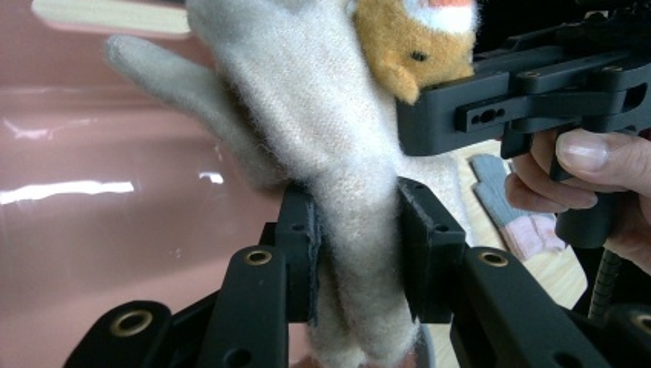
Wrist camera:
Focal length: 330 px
further back: the pink container at pixel (x=99, y=253) or the spot at pixel (x=154, y=66): The pink container at pixel (x=99, y=253)
the spot at pixel (x=206, y=241) distance from lens: 236 millimetres
the spot at pixel (x=206, y=241) distance from the pink container at pixel (x=99, y=253): 64 millimetres
range to the spot at pixel (x=232, y=181): 262 millimetres
camera range to the spot at pixel (x=533, y=264): 483 millimetres
nearest to cam (the spot at pixel (x=384, y=241)|the spot at pixel (x=100, y=312)): The spot at pixel (x=384, y=241)
depth to the spot at pixel (x=465, y=307): 69 millimetres
the spot at pixel (x=384, y=241) / the spot at pixel (x=100, y=312) distance: 186 millimetres
